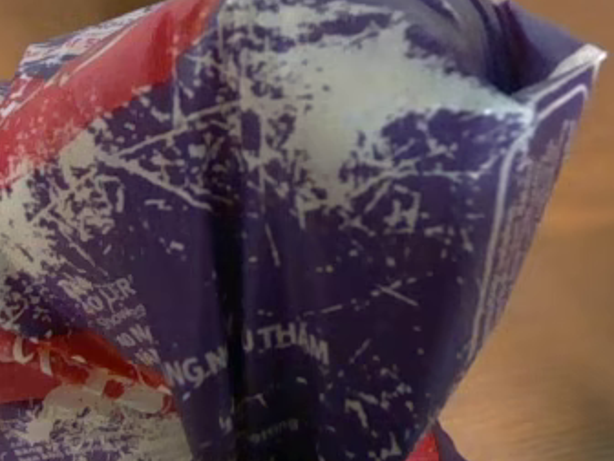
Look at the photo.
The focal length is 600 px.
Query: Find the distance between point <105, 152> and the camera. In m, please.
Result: Somewhere near 0.07 m.
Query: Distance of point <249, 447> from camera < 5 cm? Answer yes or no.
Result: no
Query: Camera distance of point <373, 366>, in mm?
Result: The camera is 64 mm from point <373, 366>.
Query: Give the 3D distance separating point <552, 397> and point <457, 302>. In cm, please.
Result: I'd say 36 cm.
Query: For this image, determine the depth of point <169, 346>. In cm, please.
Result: Close to 7 cm.
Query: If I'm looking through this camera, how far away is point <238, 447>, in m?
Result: It's 0.07 m away.
